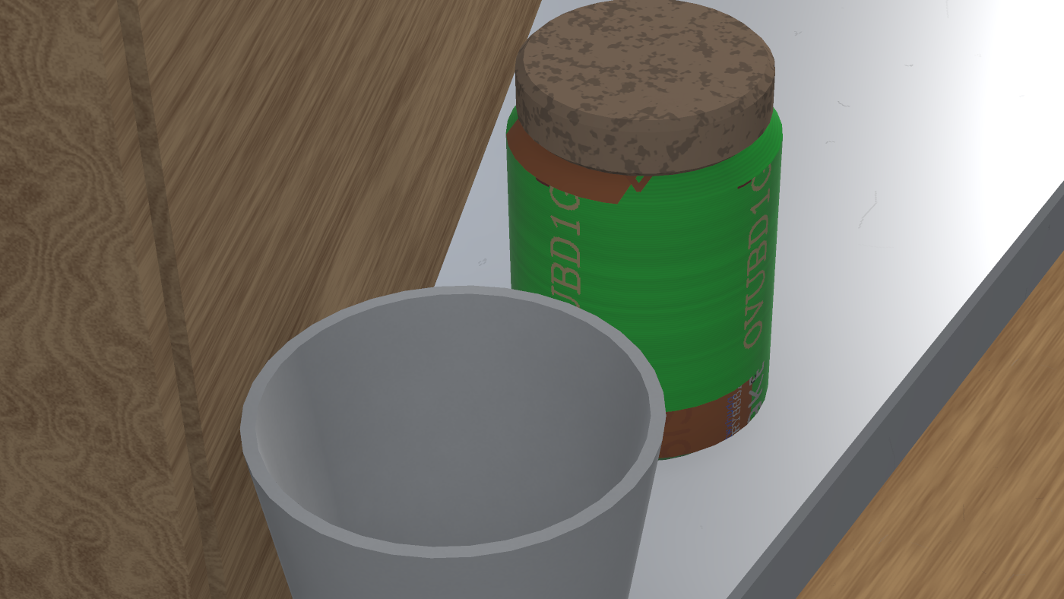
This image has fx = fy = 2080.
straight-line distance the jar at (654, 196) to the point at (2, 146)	17.1 cm
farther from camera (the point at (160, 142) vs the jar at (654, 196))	the jar at (654, 196)
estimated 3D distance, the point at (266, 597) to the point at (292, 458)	3.6 cm
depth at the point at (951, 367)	58.2 cm
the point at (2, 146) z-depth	35.1 cm
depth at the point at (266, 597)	44.8 cm
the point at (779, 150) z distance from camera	49.3 cm
